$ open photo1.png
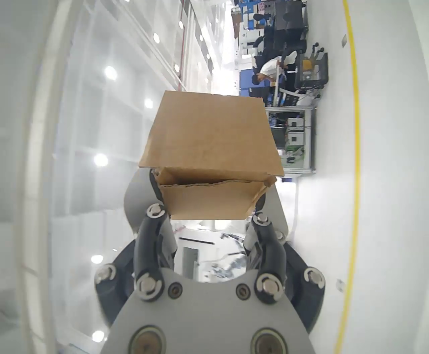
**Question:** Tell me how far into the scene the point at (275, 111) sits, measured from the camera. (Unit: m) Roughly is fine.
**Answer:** 3.0 m

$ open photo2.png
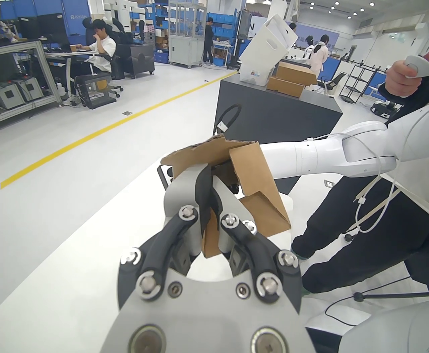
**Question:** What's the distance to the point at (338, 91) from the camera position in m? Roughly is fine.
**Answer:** 5.1 m

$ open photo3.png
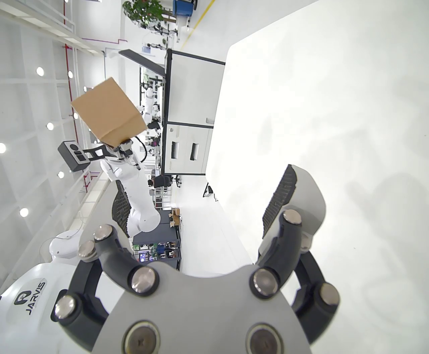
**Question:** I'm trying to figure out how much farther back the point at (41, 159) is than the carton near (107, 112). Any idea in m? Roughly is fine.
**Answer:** 4.4 m

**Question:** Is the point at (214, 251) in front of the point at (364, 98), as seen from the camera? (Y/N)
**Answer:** N

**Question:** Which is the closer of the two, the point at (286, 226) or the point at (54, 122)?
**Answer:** the point at (286, 226)

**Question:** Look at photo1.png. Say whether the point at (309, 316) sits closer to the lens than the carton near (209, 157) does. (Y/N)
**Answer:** Y

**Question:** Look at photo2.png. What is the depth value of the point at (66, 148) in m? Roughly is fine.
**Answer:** 1.7 m

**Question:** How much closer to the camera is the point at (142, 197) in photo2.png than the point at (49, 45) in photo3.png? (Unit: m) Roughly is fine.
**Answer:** 4.0 m

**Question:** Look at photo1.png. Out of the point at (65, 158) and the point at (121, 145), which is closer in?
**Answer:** the point at (65, 158)

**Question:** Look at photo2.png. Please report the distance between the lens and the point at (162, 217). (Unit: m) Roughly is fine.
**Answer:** 0.5 m

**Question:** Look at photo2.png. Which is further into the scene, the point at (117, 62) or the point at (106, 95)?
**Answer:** the point at (117, 62)

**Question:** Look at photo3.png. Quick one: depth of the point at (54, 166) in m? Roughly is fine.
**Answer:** 5.1 m

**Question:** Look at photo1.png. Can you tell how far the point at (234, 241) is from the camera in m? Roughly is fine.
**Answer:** 4.5 m

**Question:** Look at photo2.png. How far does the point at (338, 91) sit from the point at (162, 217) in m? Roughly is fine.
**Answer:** 7.1 m

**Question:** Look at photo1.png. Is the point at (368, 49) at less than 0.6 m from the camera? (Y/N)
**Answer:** N

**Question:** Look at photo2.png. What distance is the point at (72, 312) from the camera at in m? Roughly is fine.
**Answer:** 0.3 m

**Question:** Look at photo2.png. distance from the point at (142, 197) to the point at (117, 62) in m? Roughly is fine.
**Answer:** 4.2 m

